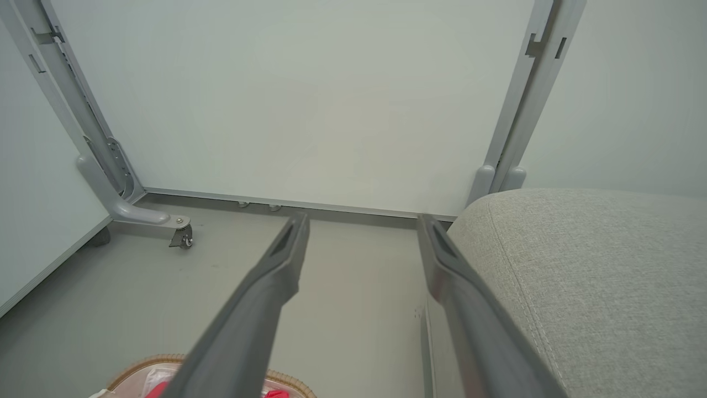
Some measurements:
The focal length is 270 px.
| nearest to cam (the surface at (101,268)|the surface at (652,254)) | the surface at (652,254) |
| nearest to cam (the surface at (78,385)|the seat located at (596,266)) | the seat located at (596,266) |
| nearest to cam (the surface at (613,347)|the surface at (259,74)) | the surface at (613,347) |
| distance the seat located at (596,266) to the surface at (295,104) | 53.4 centimetres |
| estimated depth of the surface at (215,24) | 48.5 centimetres |
